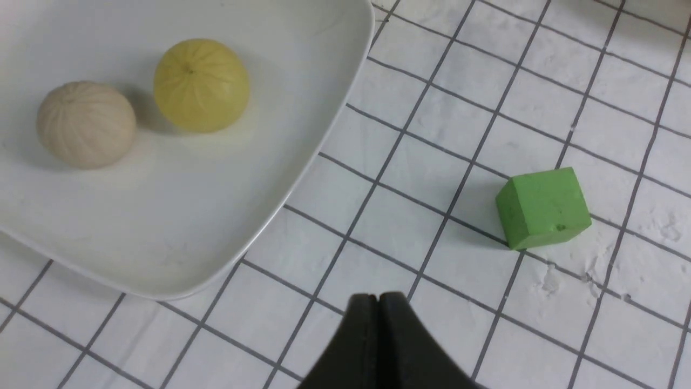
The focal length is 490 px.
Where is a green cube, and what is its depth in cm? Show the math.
Pixel: (541, 201)
Edges: (500, 219), (583, 198)
Size in pixels = √((583 − 500)² + (219 − 198)²) = 86 px
Actual size ≈ 4.6 cm
Depth = focal length × actual size ÷ size in pixels = 490 × 4.6 ÷ 86 = 26.2 cm
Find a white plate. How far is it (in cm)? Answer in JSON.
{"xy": [149, 222], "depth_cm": 28.7}
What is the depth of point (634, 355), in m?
0.266
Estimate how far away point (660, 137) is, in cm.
31.4
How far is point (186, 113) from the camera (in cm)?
28.1
